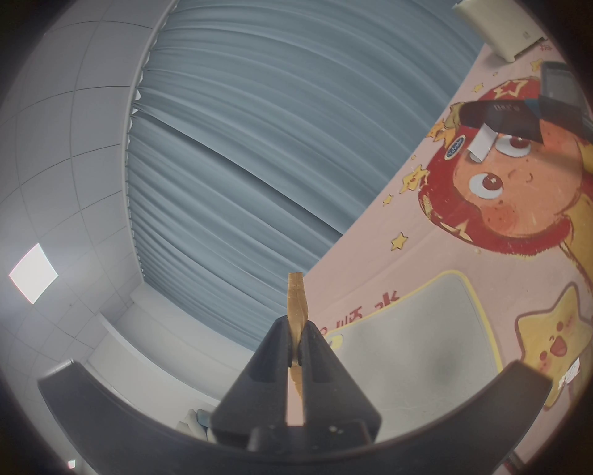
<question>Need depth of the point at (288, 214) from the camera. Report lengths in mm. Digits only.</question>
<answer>1045</answer>
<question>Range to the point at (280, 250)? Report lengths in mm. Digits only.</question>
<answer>1253</answer>
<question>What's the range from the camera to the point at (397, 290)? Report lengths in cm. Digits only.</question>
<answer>19.8</answer>
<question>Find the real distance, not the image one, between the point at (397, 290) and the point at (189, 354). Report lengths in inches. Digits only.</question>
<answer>147.3</answer>
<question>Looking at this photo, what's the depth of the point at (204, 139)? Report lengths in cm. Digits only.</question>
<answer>89.1</answer>
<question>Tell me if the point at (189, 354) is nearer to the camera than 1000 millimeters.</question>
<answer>no</answer>
